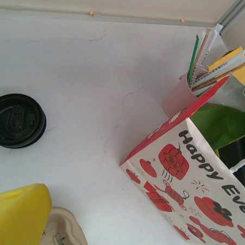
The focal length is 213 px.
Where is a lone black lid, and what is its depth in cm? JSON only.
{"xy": [13, 120], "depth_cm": 35.7}
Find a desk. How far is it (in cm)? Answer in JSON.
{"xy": [87, 56], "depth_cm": 51.2}
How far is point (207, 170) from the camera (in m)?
0.23
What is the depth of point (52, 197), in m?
0.36
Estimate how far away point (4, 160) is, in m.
0.35
